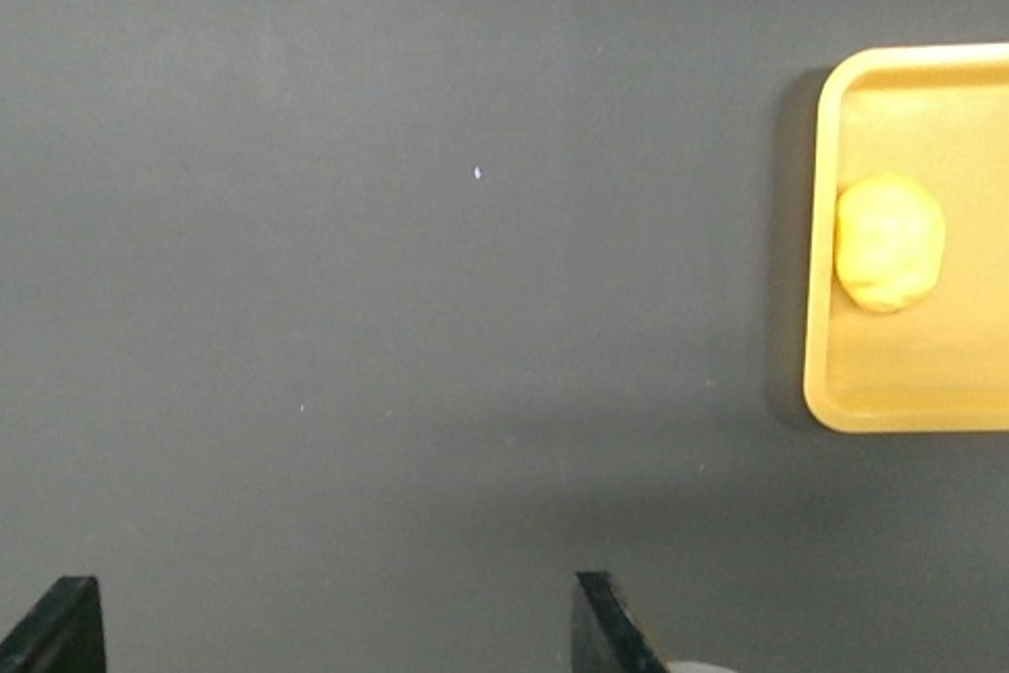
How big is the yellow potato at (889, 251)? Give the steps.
Actual size: about 9.0 cm
Edge pixels: (889, 175), (889, 310)
Size in the image = 310 - 175 = 135 px
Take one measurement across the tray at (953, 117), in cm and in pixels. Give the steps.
Actual size: about 26.1 cm
Edge pixels: (925, 48), (925, 428)
Size in the image = 428 - 48 = 380 px
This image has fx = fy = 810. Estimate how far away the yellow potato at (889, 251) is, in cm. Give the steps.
Depth = focal length * actual size / size in the image = 810 * 9.0 / 135 = 54.0 cm
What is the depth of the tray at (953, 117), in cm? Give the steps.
Depth = focal length * actual size / size in the image = 810 * 26.1 / 380 = 55.6 cm
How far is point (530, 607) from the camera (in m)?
0.64
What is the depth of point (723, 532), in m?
0.62
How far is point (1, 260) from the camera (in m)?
0.61
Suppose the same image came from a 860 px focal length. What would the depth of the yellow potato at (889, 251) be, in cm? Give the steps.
Depth = focal length * actual size / size in the image = 860 * 9.0 / 135 = 57.3 cm
